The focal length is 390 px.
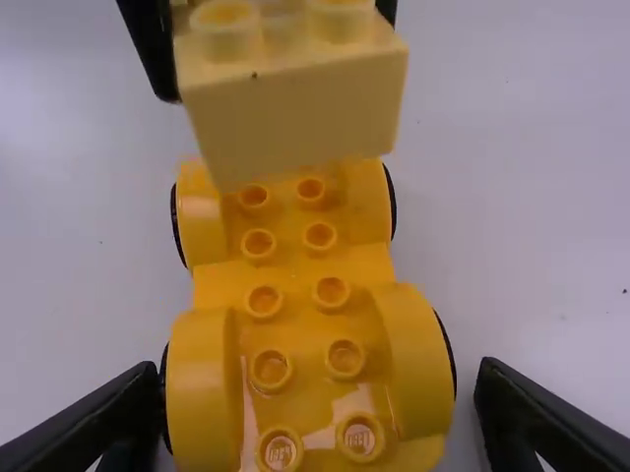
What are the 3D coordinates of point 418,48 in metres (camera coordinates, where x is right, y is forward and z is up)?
(0.052, 0.196, 0.098)

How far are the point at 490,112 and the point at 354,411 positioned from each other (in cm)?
14.5

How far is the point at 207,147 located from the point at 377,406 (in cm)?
5.9

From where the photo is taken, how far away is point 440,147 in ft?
0.505

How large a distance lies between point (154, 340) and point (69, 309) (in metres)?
0.029

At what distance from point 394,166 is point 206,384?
0.351 ft

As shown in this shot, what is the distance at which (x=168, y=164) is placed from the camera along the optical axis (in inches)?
5.83

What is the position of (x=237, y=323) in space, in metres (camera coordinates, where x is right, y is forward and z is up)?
(-0.018, 0.087, -0.019)

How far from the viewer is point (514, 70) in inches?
7.32

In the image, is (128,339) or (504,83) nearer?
(128,339)

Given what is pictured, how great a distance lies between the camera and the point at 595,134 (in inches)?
6.29

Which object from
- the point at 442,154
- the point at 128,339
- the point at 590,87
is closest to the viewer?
the point at 128,339

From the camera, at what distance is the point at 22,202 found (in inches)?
5.43

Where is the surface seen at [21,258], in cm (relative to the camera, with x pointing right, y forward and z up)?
(-9.6, 12.5, -0.6)

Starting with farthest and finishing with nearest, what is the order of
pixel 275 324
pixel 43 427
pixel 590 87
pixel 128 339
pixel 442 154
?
pixel 590 87 > pixel 442 154 > pixel 128 339 > pixel 275 324 > pixel 43 427

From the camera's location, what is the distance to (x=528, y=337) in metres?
0.110

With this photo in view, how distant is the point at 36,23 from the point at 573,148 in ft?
0.902

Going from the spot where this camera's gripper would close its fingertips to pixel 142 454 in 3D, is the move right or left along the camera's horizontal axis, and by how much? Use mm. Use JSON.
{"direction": "left", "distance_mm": 40}

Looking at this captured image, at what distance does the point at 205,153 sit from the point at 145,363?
0.055m

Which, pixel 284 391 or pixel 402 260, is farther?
pixel 402 260

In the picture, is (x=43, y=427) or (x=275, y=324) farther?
(x=275, y=324)

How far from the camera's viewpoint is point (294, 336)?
0.277ft

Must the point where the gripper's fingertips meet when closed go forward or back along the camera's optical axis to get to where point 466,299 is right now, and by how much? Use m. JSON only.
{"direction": "forward", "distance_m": 0.022}

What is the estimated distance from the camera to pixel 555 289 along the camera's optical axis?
118mm

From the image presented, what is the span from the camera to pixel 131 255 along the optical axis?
0.125m

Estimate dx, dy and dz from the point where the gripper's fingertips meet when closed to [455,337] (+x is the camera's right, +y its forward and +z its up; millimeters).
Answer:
(39, 15, 7)

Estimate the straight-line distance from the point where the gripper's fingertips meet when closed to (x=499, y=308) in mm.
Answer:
60
